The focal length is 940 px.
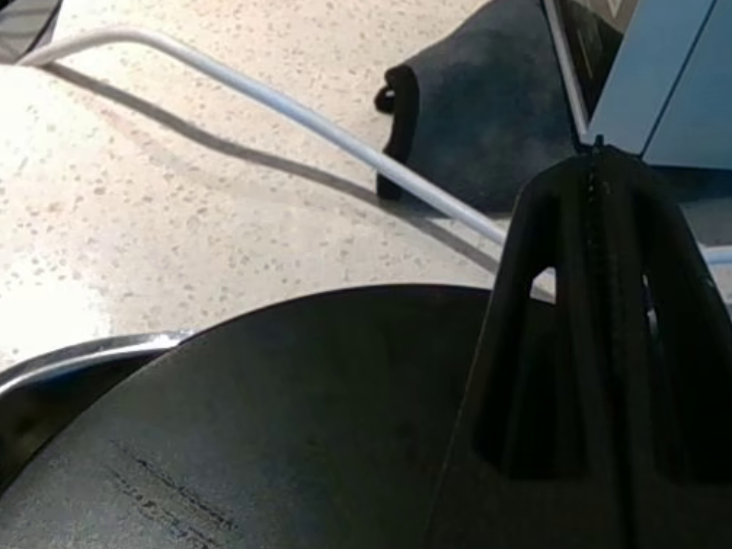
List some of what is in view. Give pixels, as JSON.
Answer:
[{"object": "kettle", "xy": [191, 522]}]

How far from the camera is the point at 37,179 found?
0.372 metres

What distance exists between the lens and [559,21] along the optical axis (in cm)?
42.8

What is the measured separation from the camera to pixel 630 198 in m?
0.115

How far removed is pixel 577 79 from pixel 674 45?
2.46 inches

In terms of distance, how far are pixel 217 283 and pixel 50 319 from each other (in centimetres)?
5.7

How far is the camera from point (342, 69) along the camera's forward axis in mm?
431

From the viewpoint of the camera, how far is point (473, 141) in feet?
1.250

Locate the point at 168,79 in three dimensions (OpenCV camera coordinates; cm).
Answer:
(-8.2, -8.3, 40.6)

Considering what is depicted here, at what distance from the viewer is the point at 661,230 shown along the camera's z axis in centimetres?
11.1

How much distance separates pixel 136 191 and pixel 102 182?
1.3 centimetres

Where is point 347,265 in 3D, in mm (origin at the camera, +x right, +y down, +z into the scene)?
(-6, -4, 360)

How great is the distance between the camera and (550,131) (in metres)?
0.394

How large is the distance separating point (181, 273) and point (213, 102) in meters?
0.085

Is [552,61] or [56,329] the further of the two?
[552,61]

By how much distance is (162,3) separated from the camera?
0.444 metres

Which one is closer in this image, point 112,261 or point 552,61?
point 112,261
